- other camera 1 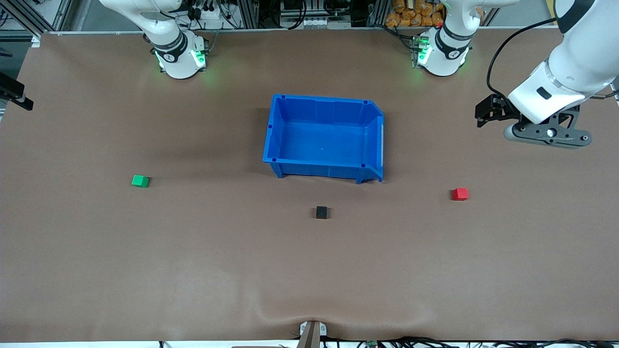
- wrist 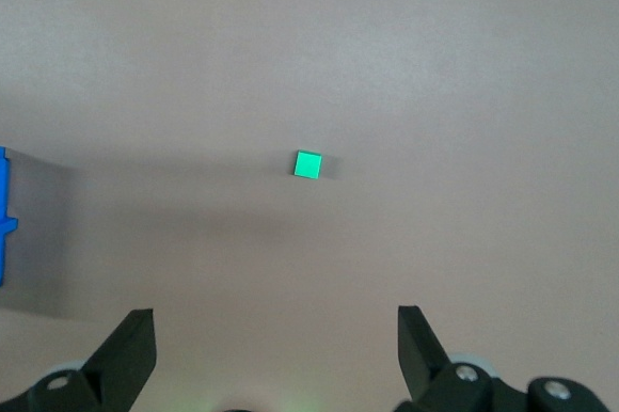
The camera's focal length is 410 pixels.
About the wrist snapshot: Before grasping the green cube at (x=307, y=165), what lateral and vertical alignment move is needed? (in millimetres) right 20, up 6
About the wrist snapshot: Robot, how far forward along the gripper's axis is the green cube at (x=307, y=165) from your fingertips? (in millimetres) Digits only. 449
